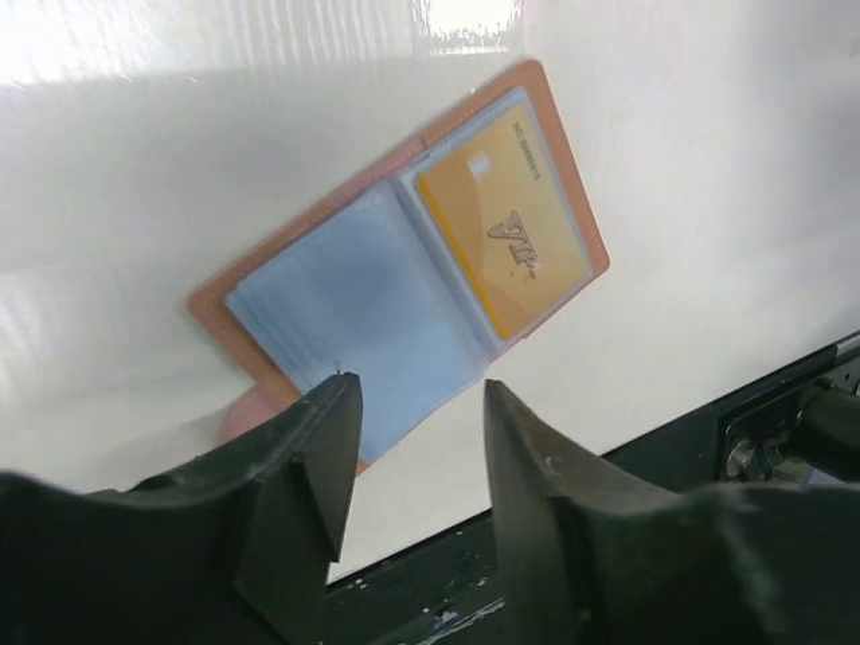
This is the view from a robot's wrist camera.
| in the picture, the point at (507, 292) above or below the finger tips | above |
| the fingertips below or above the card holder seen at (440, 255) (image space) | below |
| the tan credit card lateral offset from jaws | right by 2.9 centimetres |
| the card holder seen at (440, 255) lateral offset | right by 0.5 centimetres |
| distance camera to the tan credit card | 21.4 centimetres |
